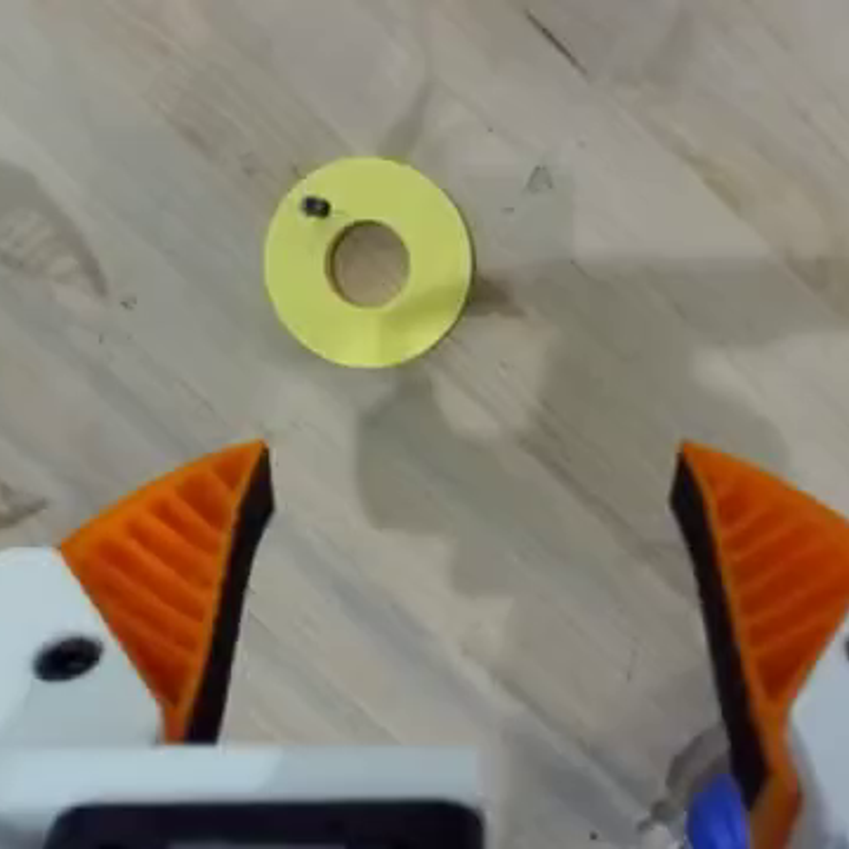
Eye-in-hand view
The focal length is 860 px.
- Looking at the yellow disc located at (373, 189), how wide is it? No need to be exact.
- Roughly 9cm.
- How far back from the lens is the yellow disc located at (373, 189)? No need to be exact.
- 36cm or so.
